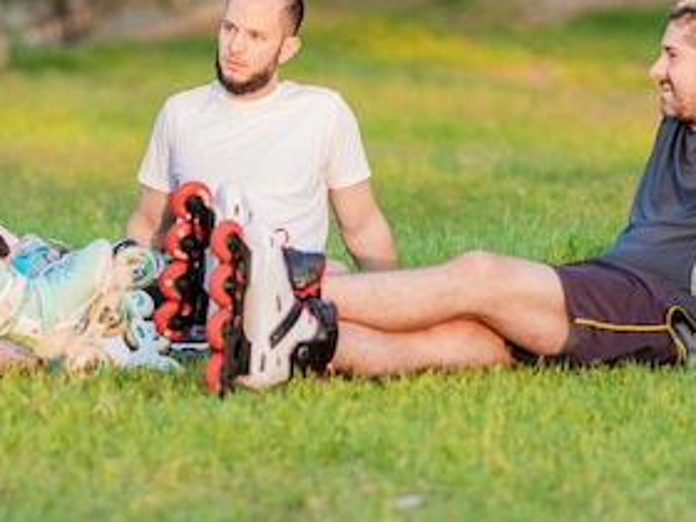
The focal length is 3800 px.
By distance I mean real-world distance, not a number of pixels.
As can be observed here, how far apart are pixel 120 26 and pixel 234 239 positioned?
3827 centimetres

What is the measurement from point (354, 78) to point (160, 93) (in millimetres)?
1905

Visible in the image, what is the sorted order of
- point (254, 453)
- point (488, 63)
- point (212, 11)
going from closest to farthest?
point (254, 453)
point (488, 63)
point (212, 11)

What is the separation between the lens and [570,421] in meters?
10.4

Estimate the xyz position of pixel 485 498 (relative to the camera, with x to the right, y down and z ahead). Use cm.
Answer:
(33, 56, 901)

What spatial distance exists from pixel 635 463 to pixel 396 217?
9608 mm

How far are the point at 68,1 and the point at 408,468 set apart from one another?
39480 mm

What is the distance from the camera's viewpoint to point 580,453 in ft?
32.2

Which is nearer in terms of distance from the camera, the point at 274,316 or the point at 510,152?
the point at 274,316

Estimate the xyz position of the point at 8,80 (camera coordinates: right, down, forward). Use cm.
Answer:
(-310, -165, 3459)

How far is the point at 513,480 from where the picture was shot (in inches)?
366

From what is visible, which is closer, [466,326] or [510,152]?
[466,326]

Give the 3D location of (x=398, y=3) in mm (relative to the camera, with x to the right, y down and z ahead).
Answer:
(580, -2923, 43122)

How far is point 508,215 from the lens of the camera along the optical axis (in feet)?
60.4

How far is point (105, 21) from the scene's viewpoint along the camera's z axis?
48.6m

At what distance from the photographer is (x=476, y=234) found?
16.6m

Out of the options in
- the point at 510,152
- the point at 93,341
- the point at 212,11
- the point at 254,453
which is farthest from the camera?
the point at 212,11

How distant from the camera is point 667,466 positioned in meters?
9.65

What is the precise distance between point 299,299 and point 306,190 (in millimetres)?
1499

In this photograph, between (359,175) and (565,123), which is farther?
(565,123)

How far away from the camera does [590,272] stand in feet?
38.1

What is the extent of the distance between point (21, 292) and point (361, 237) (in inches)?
53.9

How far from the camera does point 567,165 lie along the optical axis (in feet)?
77.2
